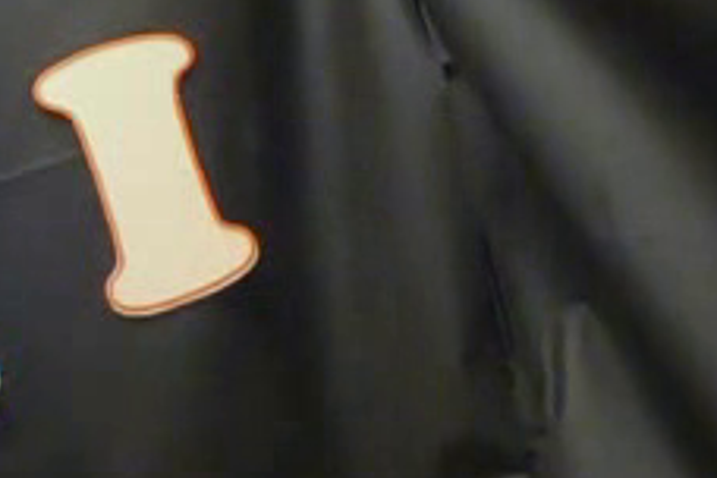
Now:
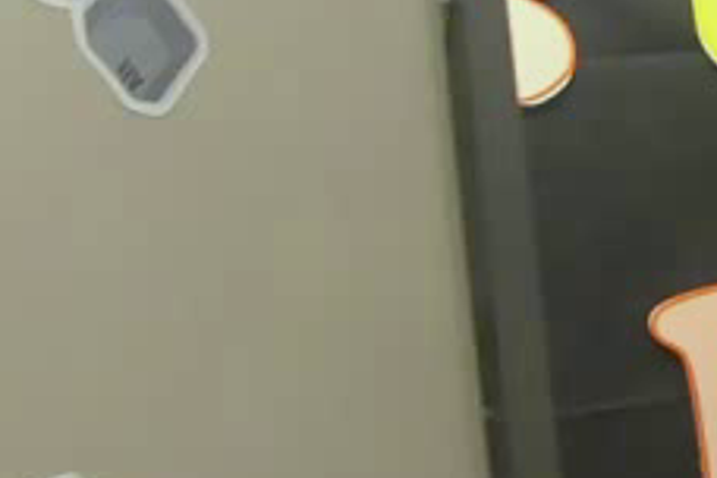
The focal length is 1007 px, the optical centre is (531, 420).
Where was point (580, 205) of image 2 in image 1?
out of view
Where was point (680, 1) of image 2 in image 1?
out of view
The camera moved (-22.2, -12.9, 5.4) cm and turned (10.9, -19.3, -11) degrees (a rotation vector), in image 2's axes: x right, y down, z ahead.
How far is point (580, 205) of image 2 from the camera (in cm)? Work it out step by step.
In image 1: out of view, so can't triangulate
Depth by eye ≈ 95.1 cm
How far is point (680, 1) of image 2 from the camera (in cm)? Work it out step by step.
In image 1: out of view, so can't triangulate
Depth by eye ≈ 101.0 cm
